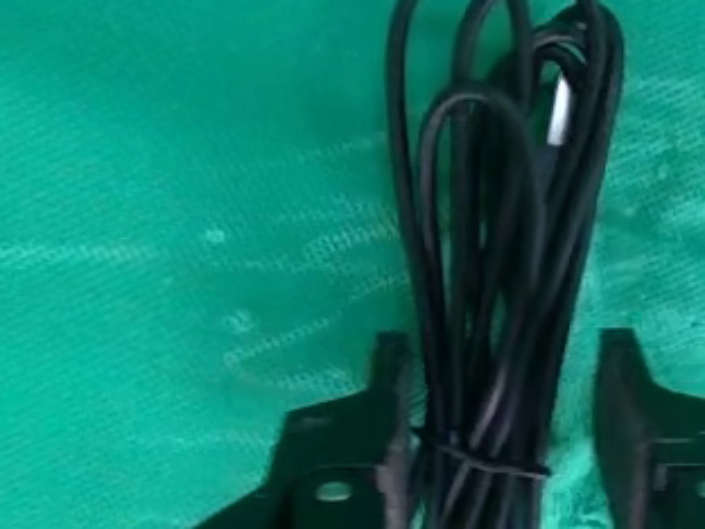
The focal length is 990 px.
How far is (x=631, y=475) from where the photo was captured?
0.118 metres

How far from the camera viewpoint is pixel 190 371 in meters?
0.162

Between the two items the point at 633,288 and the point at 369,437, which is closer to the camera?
the point at 369,437

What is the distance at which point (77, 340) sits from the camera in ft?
0.525

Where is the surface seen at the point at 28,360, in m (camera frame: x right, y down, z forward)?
(-0.051, 0.015, 0.160)

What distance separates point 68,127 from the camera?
155 mm

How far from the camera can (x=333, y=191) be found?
0.159 meters

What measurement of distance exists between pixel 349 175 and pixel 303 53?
2.0 cm

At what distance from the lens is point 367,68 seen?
0.157 meters

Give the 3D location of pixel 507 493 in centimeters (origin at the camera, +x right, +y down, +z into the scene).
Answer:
(2.2, 3.3, 13.7)

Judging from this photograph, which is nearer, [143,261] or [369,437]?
[369,437]

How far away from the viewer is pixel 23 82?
0.153 m

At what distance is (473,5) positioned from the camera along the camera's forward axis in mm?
152

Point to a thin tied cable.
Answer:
(495,258)

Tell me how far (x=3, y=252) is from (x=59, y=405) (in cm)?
2.6

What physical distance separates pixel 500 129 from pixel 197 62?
4.7cm
